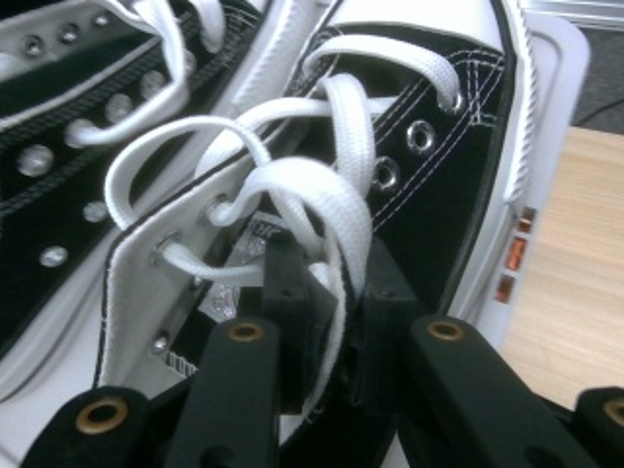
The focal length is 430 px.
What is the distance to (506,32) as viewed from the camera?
14.8 cm

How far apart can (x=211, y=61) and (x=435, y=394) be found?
148 millimetres

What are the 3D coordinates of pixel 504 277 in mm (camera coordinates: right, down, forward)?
(66, 15, 150)

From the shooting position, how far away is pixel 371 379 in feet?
0.26

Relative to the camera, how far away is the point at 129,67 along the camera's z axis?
139 mm

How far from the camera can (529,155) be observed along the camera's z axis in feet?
0.49

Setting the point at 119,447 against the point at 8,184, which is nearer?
the point at 119,447

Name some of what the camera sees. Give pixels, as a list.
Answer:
- white lace (326,195)

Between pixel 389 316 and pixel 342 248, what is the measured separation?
17 millimetres

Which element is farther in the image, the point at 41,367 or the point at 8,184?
the point at 41,367

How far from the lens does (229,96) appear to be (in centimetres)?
17.4

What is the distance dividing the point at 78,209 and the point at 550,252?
30.6cm

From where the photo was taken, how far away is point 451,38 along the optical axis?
149 mm

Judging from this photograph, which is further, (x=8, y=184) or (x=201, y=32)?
(x=201, y=32)

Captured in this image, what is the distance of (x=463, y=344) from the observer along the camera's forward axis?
0.07m

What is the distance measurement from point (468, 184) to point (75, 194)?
0.13m

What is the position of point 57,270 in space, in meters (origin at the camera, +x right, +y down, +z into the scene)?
(-0.095, 0.014, 0.151)

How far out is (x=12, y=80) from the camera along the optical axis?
0.457 ft
